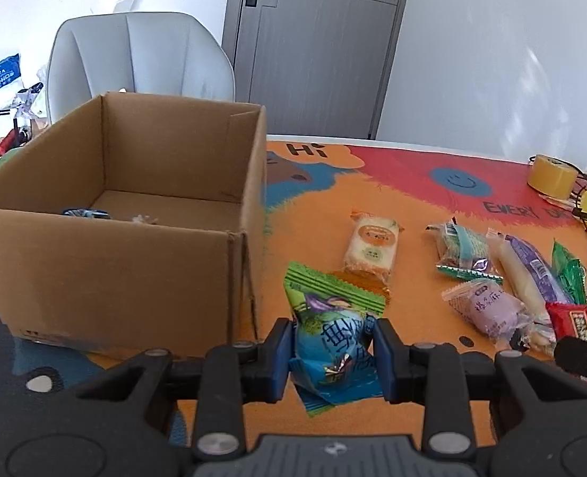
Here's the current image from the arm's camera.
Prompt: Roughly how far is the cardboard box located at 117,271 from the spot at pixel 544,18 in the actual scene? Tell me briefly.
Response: 51.4 inches

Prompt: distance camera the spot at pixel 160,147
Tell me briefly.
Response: It's roughly 13.5 inches from the lens.

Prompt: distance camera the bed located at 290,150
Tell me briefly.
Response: The camera can't see the bed from here.

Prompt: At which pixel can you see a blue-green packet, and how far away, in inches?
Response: 331,340, 5.5 inches

